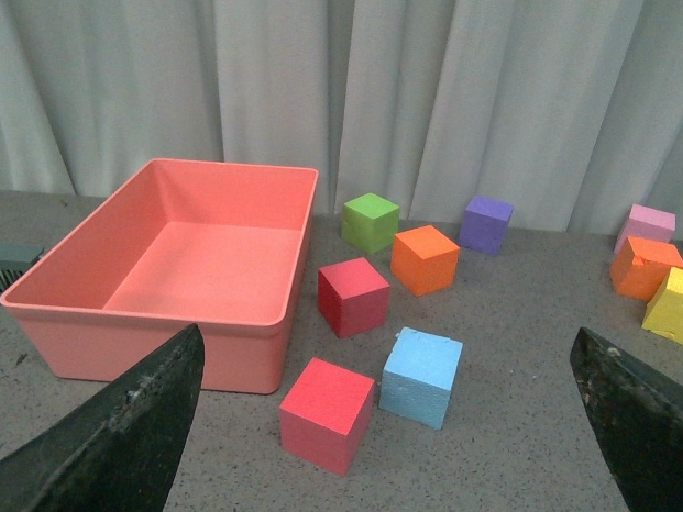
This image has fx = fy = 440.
What's the camera's distance to point (331, 287)?
Answer:
roughly 47.7 cm
How far does the camera sit from point (144, 393)?
Answer:
roughly 7.4 cm
Between point (626, 193) and point (671, 402), what's closest to the camera?
Answer:
point (671, 402)
